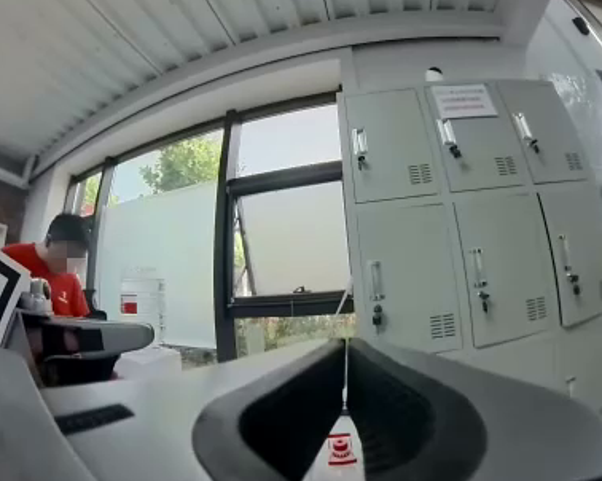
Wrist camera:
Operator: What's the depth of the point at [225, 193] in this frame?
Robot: I'd say 65.3 inches.
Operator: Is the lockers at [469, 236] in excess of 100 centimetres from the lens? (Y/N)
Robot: N.
